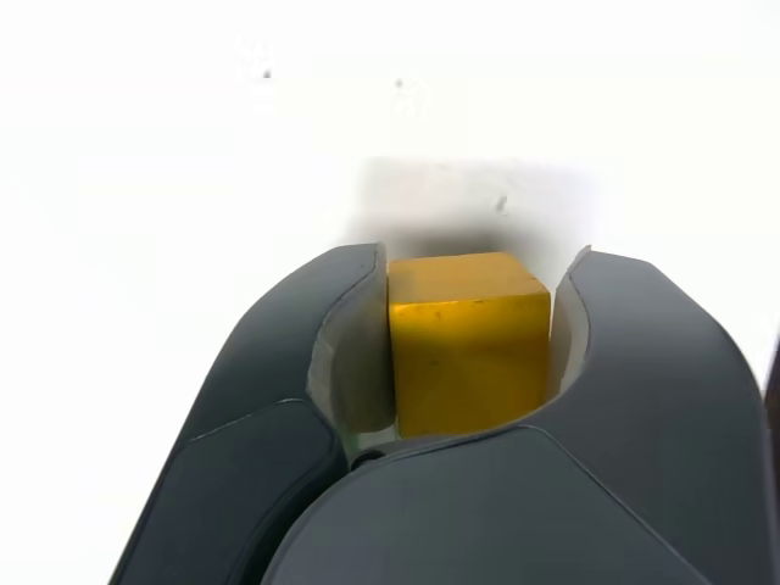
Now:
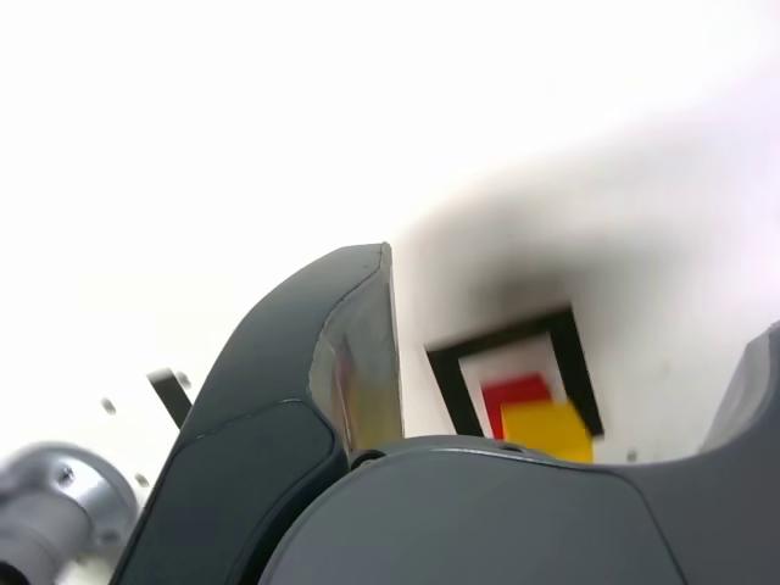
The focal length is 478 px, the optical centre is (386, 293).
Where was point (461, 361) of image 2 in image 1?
out of view
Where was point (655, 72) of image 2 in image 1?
out of view
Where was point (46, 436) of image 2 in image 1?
out of view
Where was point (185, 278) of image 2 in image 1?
out of view
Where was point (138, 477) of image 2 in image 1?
out of view
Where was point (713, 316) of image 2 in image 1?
out of view
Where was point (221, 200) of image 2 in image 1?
out of view
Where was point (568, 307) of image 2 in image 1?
out of view
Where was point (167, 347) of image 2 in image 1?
out of view
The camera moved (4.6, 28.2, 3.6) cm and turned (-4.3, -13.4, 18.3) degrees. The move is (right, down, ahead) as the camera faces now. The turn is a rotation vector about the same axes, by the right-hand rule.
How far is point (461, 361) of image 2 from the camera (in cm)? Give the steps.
In image 1: out of view, so can't triangulate
Depth ≈ 31.6 cm
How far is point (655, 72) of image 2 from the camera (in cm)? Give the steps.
In image 1: out of view, so can't triangulate
Depth ≈ 25.3 cm
